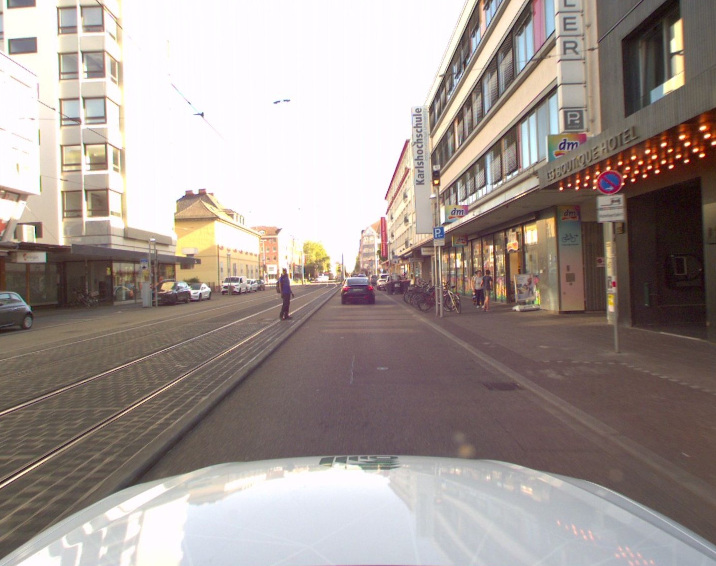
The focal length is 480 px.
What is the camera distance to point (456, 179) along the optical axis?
94.3ft

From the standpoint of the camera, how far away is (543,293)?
1679 cm

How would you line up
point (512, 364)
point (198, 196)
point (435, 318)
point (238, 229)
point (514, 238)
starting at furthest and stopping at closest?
1. point (198, 196)
2. point (238, 229)
3. point (514, 238)
4. point (435, 318)
5. point (512, 364)

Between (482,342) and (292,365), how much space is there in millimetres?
4618

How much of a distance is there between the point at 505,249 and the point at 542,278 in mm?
3962

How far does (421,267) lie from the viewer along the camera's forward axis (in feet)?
151

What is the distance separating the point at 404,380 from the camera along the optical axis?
23.6 ft

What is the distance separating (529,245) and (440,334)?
7.05 meters

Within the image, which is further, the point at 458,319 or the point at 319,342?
the point at 458,319

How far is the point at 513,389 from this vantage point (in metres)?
6.71

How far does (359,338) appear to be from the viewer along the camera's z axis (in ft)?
39.9

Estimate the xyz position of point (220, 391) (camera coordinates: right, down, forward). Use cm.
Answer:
(-181, 140, 633)

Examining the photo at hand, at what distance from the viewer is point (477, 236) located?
24.3 meters

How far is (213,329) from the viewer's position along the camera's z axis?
14.8 m

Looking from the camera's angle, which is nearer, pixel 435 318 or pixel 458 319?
pixel 458 319

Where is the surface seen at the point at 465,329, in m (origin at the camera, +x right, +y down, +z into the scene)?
(2.92, 1.26, 13.20)

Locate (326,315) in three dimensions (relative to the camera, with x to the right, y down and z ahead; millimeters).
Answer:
(-1271, 1286, 19591)

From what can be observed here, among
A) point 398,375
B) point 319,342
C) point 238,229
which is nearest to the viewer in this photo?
point 398,375

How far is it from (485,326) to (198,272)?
49.3 meters

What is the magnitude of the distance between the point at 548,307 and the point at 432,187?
24232 millimetres

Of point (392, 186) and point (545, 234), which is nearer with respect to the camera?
point (545, 234)

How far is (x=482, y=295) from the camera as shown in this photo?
19.6m

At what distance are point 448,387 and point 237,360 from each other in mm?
3933
